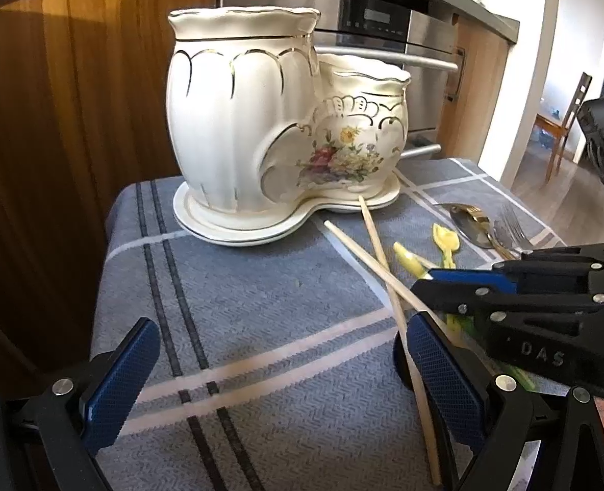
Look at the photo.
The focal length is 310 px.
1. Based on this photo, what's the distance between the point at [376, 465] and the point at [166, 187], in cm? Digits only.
26.4
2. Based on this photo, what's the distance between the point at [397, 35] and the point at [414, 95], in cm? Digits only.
15.7
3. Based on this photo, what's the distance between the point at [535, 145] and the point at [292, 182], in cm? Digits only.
325.9
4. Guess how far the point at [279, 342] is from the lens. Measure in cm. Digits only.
16.2
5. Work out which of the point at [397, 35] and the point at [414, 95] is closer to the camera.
point at [397, 35]
